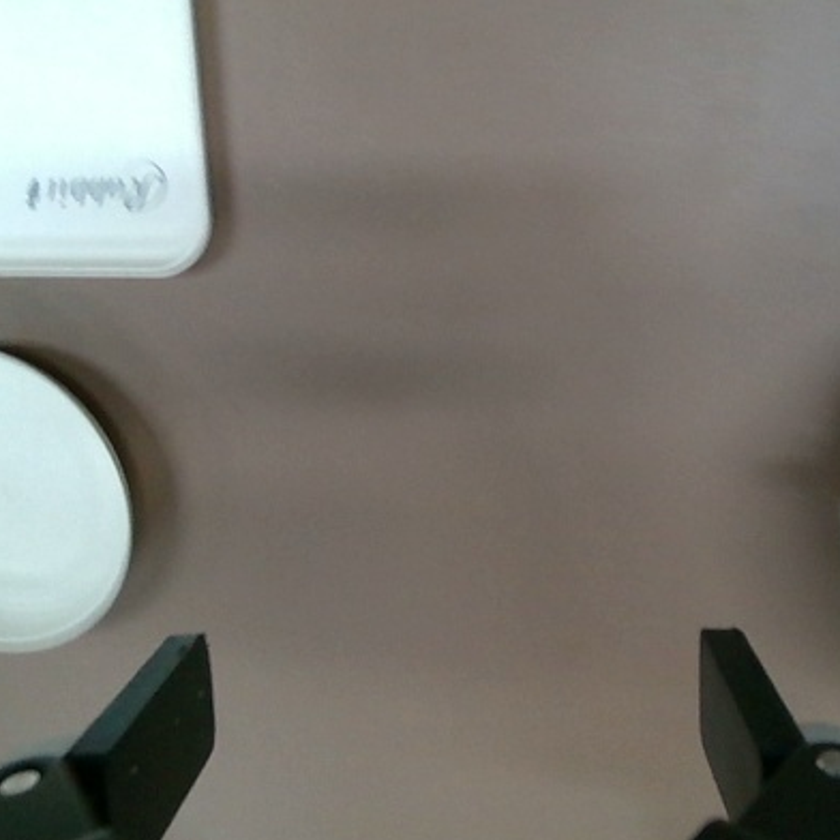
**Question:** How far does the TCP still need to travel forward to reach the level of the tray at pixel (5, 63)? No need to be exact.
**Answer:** roughly 31cm

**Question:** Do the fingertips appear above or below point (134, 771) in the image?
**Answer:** above

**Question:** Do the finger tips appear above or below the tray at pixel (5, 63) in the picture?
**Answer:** below

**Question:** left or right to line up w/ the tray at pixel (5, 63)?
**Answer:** left

